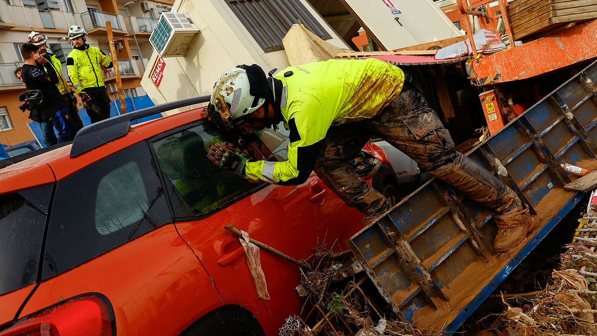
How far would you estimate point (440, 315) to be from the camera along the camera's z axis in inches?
116

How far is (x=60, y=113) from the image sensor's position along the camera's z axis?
6.29m

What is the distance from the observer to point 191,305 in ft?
7.27

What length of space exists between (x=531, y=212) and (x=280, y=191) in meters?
2.18

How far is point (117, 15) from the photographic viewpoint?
3333cm

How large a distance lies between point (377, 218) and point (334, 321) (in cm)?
72

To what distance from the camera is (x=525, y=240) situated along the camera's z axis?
344 cm

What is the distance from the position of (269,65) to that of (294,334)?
5.31 m

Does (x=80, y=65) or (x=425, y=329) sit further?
(x=80, y=65)

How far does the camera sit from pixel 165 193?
8.14 feet

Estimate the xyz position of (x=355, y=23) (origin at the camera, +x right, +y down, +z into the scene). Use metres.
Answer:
(1.63, -4.16, 13.23)

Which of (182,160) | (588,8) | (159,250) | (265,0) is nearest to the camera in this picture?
(159,250)

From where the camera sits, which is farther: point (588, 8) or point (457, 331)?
point (588, 8)

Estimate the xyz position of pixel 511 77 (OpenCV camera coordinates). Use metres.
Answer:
(2.43, -1.03, 5.28)

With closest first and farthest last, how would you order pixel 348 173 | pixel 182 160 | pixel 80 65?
pixel 182 160 < pixel 348 173 < pixel 80 65

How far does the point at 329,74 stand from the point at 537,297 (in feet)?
6.14

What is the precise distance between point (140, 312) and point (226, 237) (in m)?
0.67

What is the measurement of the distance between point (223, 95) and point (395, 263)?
5.18 feet

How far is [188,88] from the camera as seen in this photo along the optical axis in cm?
856

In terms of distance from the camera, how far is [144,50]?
3680 centimetres

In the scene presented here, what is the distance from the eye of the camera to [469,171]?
3.34 m

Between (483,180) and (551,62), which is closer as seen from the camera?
(483,180)

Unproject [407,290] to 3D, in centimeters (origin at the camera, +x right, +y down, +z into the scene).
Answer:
(71, 80, 297)
